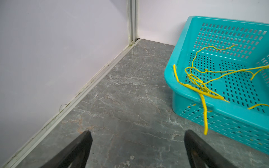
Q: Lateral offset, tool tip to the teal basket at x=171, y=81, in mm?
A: right: 47
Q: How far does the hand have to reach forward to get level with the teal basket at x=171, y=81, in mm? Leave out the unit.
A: 50
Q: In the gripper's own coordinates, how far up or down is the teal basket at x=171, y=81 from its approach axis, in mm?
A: up: 34
